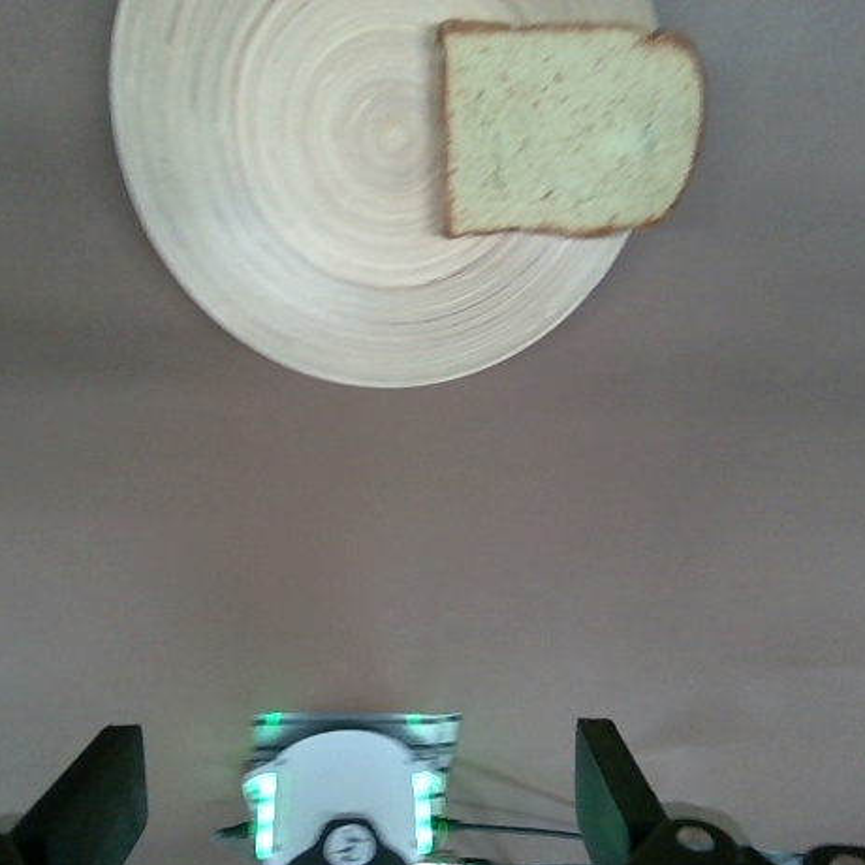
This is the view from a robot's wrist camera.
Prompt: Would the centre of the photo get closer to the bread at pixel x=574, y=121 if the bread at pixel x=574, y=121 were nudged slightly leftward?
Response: yes

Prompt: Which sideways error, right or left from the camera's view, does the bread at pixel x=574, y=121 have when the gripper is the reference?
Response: right

